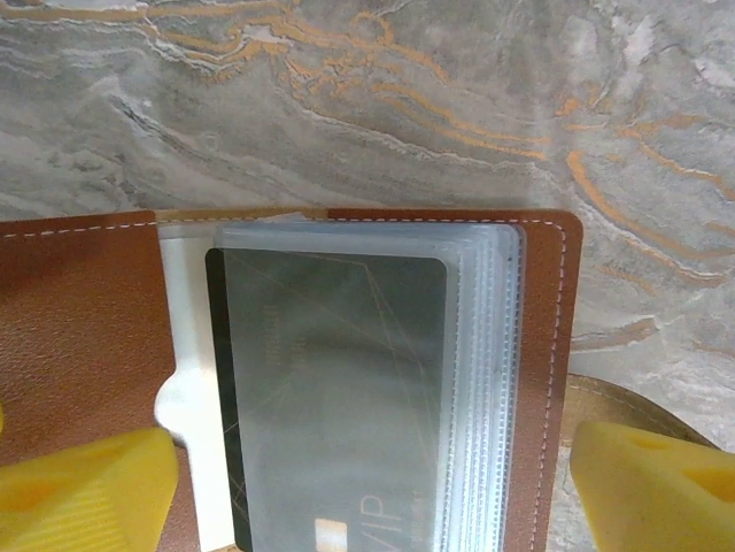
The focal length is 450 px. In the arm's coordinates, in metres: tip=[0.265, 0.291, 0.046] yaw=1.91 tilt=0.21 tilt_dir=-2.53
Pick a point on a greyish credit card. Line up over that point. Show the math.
Greyish credit card: at (330, 339)
Where the gripper would land: (376, 422)
Error right in the image ≈ -0.010 m
Error up in the image ≈ 0.020 m
Image right, in the arm's axes = (cos(yaw), sin(yaw)) = (cos(1.91), sin(1.91)) = (-0.333, 0.943)
Image up, in the arm's axes = (-sin(yaw), cos(yaw)) = (-0.943, -0.333)
Move = error right × image right + error up × image up = -0.010 × (-0.333, 0.943) + 0.020 × (-0.943, -0.333) = (-0.016, -0.016) m
Goal = tip + move = (0.265, 0.291) + (-0.016, -0.016) = (0.249, 0.275) m
Length of the move = √((-0.016)² + (-0.016)²) = 0.023 m
Lined up to begin with (within 0.02 m)? 0.023 ≥ 0.02, so no
